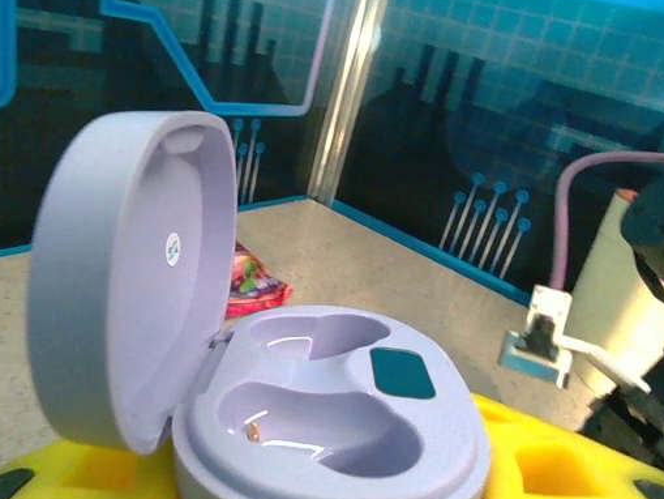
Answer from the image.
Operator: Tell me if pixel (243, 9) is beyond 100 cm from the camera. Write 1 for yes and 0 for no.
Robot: 0
